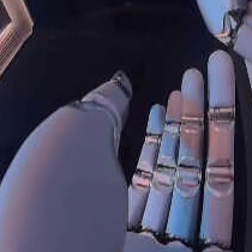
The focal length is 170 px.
the surface at (16, 30) distance from viewpoint = 115.1 cm
the surface at (1, 63) / the surface at (81, 66) distance = 80.3 cm
less depth (the surface at (100, 14) vs the surface at (81, 66)) = The surface at (81, 66)
the surface at (1, 63) distance to camera = 107.6 cm
the surface at (17, 113) depth value = 85.7 cm
the surface at (63, 54) z-depth = 101.8 cm
the surface at (89, 24) camera depth = 111.7 cm
